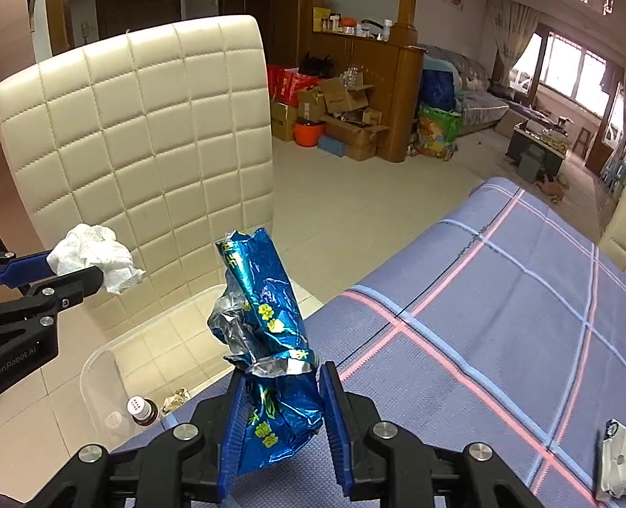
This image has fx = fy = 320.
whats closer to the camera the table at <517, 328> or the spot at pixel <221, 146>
The table at <517, 328> is nearer the lens.
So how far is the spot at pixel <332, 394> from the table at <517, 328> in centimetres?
About 22.1 centimetres apart.
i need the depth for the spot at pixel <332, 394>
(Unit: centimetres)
The depth is 9.3 centimetres.
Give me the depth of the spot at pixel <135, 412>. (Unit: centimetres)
About 35.4 centimetres.
